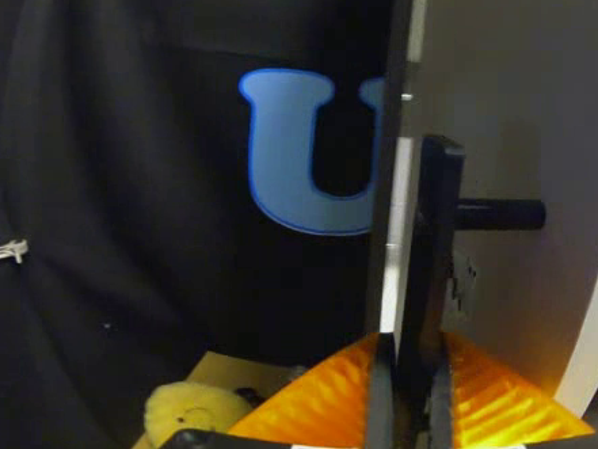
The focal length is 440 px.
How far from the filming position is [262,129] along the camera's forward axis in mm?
705

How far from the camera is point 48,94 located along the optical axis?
0.70m

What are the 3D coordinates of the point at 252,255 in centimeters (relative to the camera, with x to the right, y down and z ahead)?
(-8.6, 6.6, 80.3)

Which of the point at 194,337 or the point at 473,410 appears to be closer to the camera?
the point at 473,410

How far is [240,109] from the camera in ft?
2.29

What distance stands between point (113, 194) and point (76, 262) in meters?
0.21

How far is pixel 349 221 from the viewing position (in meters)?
0.75

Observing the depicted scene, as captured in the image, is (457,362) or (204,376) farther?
(204,376)

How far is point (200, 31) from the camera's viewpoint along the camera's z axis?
2.159 ft

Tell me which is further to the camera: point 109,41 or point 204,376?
point 204,376

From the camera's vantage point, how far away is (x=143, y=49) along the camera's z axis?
0.68 m

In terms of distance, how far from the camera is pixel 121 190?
777 mm

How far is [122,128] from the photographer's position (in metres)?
0.73

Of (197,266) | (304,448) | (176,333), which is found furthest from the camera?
(176,333)

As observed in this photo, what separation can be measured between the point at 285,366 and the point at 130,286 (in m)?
0.37

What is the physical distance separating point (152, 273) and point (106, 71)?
1.415ft

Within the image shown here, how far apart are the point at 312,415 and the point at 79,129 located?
799mm

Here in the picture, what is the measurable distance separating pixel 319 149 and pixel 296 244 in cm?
19.7

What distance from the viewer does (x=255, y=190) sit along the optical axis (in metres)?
0.75

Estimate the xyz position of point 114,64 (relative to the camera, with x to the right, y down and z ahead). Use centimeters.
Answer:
(-34.7, -29.0, 68.8)

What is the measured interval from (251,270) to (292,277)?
7.6 cm

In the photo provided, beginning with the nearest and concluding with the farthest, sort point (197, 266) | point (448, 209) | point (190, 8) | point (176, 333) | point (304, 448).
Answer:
1. point (304, 448)
2. point (448, 209)
3. point (190, 8)
4. point (197, 266)
5. point (176, 333)

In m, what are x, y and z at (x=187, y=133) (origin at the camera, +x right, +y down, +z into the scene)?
(-0.196, -0.164, 0.726)
